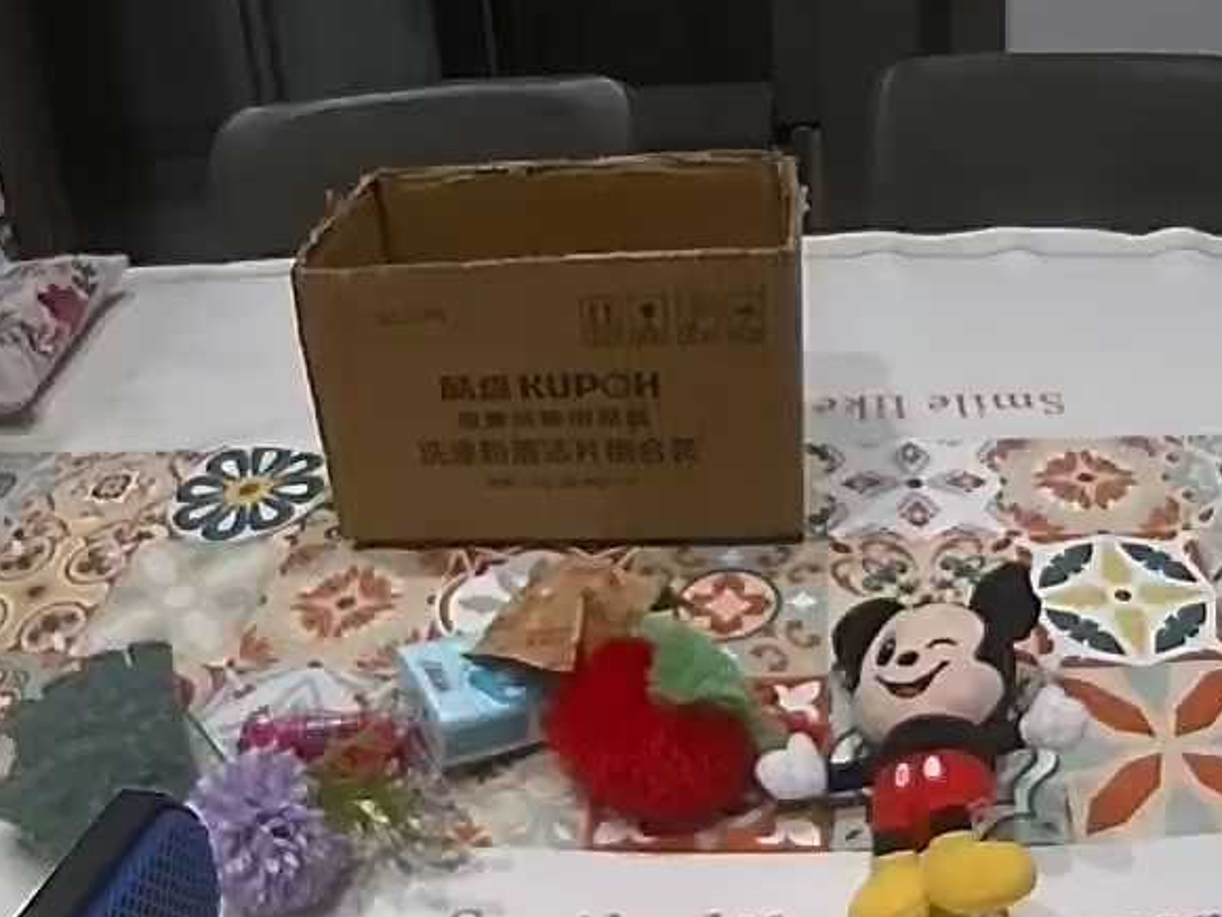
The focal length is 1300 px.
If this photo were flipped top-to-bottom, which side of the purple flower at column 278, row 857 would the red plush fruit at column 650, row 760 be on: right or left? right
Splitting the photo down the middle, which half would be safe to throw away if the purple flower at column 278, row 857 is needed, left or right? right
